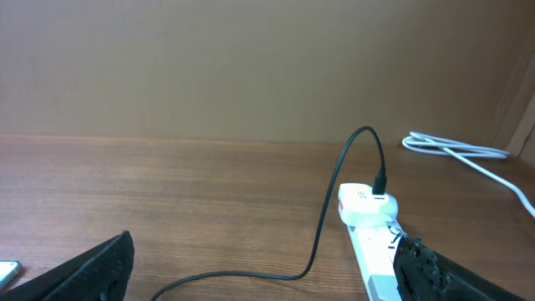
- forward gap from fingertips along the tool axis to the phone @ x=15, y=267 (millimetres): 143
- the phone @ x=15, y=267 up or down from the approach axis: down
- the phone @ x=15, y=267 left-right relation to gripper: left
